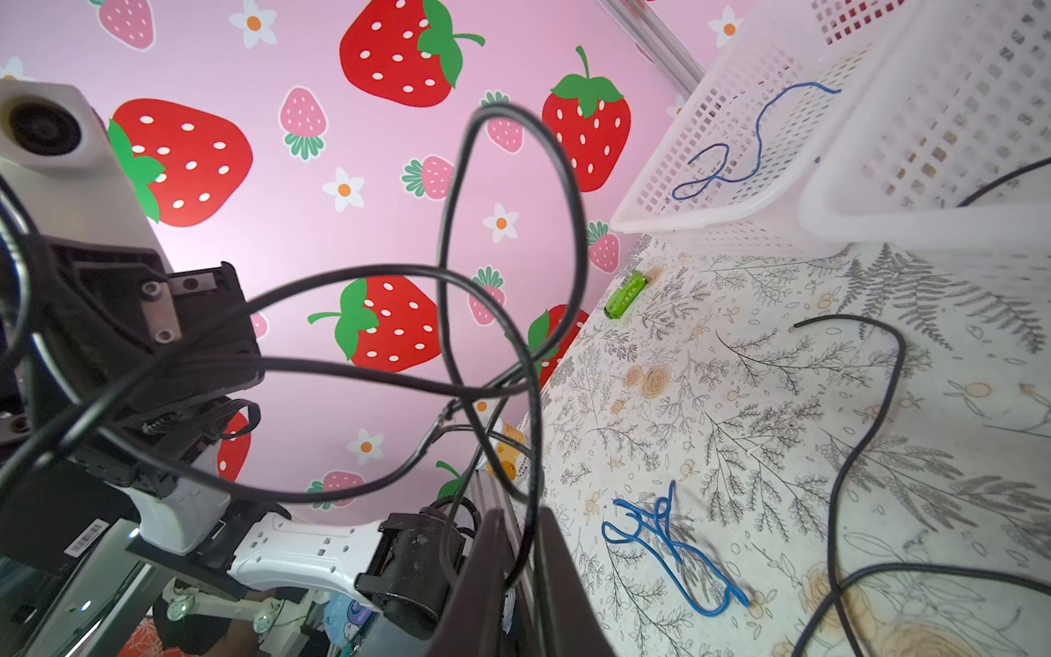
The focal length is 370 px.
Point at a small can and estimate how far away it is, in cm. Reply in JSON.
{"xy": [633, 283], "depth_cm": 53.6}
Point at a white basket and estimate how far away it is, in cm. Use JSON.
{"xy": [950, 121], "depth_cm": 20.4}
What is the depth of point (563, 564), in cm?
7.2
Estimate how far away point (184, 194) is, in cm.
54.9
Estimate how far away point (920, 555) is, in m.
0.172
